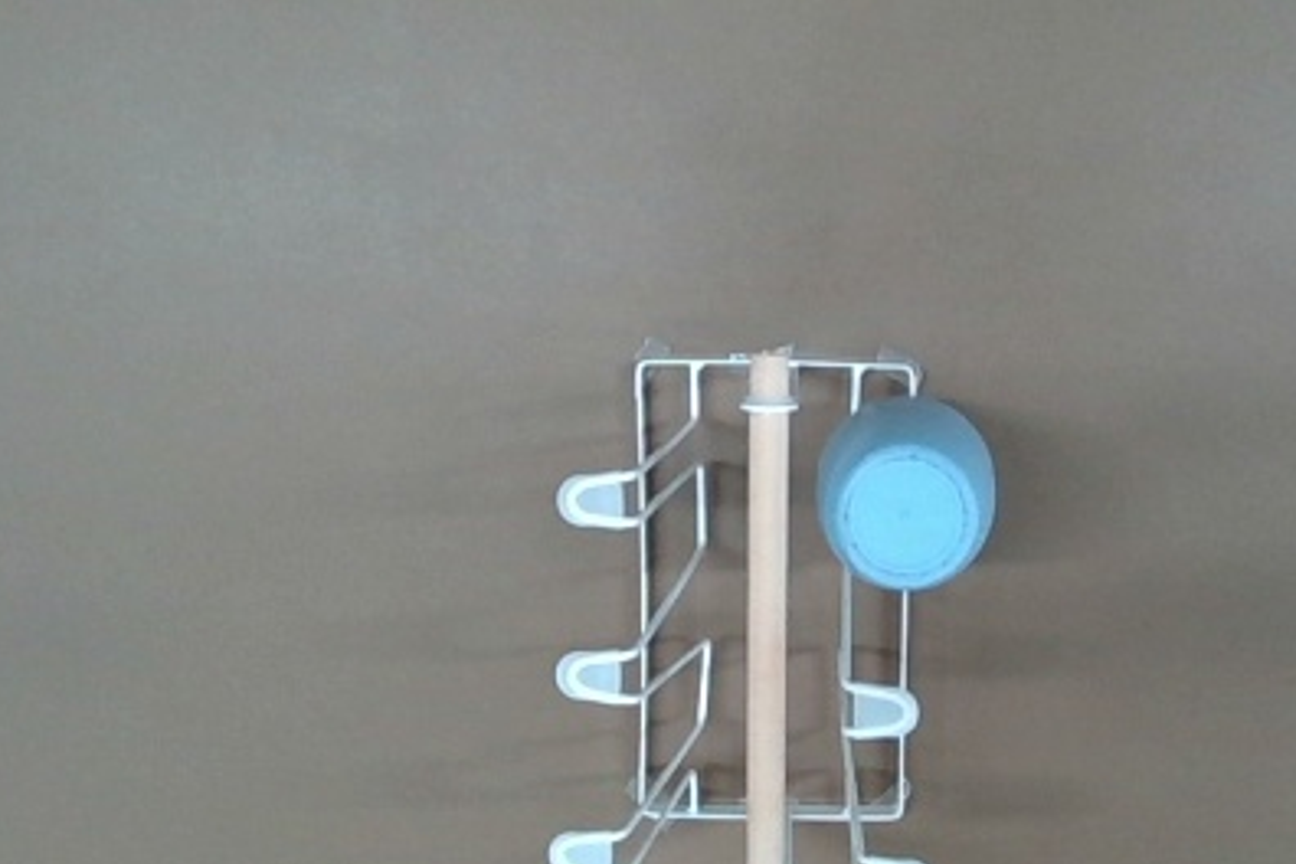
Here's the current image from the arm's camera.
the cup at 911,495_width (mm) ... 64
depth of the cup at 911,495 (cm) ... 45
